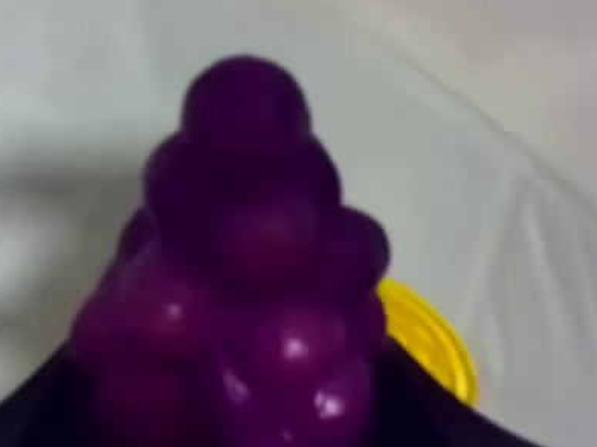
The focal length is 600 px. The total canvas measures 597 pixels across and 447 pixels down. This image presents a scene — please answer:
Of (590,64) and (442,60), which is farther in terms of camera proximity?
(442,60)

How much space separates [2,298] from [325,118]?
9.79 inches

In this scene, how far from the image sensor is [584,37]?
0.375m

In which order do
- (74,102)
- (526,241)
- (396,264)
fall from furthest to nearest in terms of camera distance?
(526,241) > (396,264) > (74,102)

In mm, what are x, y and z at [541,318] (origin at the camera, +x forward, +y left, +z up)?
(475, -209, -80)

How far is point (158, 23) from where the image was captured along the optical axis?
381 mm

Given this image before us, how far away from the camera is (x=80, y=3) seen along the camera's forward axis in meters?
0.362

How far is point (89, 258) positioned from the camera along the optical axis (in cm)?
34.6

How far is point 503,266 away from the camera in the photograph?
465mm

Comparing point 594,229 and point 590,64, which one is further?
point 594,229

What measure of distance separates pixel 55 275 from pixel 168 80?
0.147 m

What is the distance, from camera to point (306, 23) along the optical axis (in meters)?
0.423

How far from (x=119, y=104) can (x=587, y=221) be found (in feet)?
1.374

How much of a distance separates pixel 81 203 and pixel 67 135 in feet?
0.148

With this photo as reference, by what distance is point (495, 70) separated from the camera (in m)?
0.439

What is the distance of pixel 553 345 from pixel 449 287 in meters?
0.127

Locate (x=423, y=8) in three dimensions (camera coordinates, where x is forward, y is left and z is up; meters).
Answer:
(0.418, -0.096, 0.161)

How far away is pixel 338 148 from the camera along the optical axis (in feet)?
1.375

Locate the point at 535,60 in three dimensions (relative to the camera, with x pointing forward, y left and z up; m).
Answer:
(0.413, -0.181, 0.123)

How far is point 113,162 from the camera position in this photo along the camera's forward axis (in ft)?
1.178

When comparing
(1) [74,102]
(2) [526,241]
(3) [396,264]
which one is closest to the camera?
(1) [74,102]

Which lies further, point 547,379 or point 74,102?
point 547,379

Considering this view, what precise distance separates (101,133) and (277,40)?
143 millimetres
